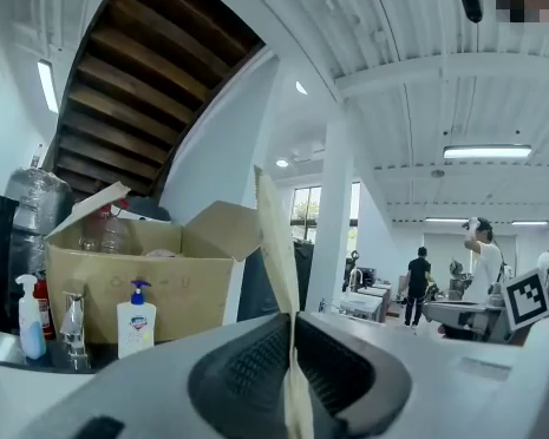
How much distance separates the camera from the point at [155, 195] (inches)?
The depth is 82.1 inches.
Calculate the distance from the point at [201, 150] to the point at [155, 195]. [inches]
About 40.9 inches apart.
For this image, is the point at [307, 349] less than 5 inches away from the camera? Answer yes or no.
yes
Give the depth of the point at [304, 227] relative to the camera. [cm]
Approximately 538.9 centimetres.
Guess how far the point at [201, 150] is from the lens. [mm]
I'd estimate 1579 millimetres.
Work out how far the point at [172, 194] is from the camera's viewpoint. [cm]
Estimated at 181.3 centimetres.
